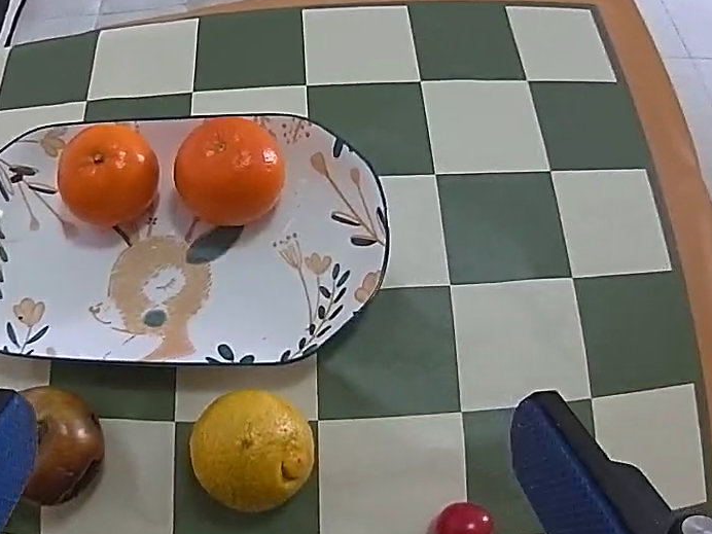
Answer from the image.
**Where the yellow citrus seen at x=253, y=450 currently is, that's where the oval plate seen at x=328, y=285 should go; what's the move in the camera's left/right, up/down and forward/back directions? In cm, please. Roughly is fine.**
left: 4, down: 7 and back: 8

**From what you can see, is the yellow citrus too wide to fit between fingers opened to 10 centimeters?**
No.

